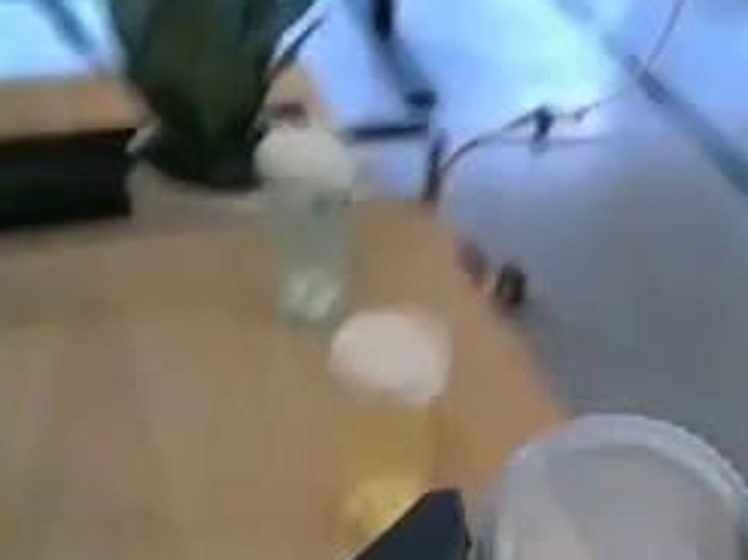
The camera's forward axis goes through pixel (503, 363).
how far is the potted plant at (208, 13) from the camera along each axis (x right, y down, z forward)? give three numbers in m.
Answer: [-0.147, -0.162, 0.459]
